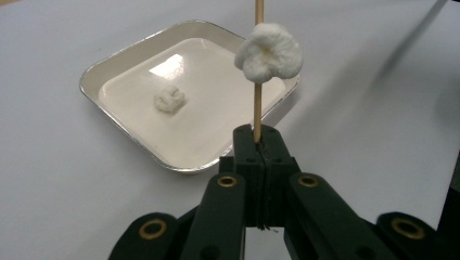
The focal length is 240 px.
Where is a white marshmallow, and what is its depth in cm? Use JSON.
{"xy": [169, 99], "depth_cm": 19.0}
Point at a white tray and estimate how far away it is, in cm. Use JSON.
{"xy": [182, 56], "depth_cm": 24.8}
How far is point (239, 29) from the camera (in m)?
0.291
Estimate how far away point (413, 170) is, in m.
0.174
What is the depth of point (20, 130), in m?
0.185
